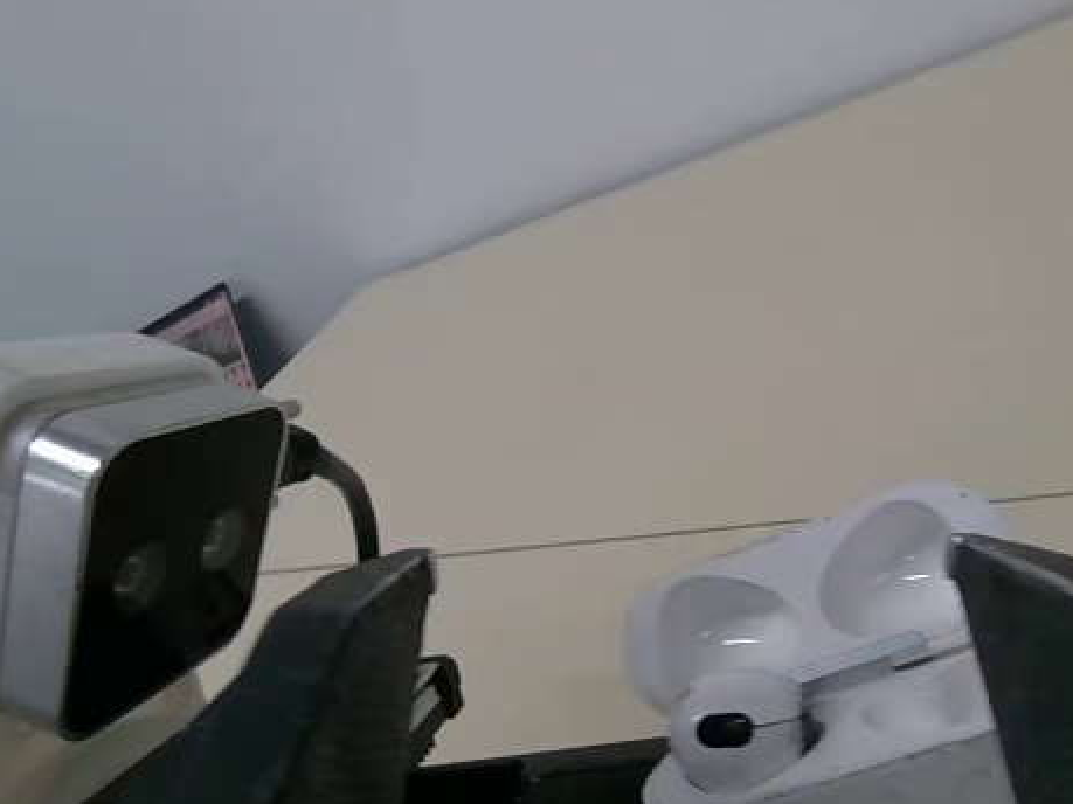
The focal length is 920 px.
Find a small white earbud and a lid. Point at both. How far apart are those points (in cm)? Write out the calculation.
Small white earbud: pixel (742, 730), depth ≈ 10.8 cm
Lid: pixel (852, 594), depth ≈ 12.3 cm
Difference across the image ≈ 2.2 cm
Depth difference = 12.3 − 10.8 = 1.5 cm
Straight-line distance = √(difference across the image² + depth difference²) = √(2.2² + 1.5²) = 2.7 cm
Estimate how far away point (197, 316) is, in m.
0.952
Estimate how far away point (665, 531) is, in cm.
33.9
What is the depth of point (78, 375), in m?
0.102
